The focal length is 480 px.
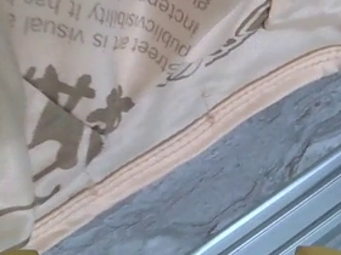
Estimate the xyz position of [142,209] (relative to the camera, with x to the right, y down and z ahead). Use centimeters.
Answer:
(-1.1, 3.1, 18.5)

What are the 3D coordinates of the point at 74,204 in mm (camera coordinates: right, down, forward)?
(-33, 27, 166)

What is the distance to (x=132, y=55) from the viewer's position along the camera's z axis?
0.144 m

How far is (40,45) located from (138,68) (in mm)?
32

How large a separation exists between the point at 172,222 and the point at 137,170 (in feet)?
0.123

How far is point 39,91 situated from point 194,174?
0.076 m

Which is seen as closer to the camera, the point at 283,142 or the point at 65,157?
the point at 65,157

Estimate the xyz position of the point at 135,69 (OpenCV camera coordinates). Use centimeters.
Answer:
(-1.1, -1.8, 14.8)

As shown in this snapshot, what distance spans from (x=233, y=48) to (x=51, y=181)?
0.075 metres

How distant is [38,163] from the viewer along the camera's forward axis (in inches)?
5.86

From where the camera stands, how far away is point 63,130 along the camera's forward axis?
147 millimetres

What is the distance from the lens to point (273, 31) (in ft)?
0.545

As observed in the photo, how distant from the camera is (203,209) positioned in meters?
0.204

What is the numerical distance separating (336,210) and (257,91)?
4.54 inches

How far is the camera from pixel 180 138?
17.3cm

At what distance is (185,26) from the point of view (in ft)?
0.482

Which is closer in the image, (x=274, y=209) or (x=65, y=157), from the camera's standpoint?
(x=65, y=157)

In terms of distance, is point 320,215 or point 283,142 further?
point 320,215

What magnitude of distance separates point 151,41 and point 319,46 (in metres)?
0.073

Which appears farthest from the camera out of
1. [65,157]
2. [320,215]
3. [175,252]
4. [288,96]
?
[320,215]

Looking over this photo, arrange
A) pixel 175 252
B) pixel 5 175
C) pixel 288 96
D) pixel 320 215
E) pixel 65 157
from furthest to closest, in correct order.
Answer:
pixel 320 215, pixel 175 252, pixel 288 96, pixel 65 157, pixel 5 175

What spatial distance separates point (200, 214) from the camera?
0.204m

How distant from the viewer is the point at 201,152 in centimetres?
18.4
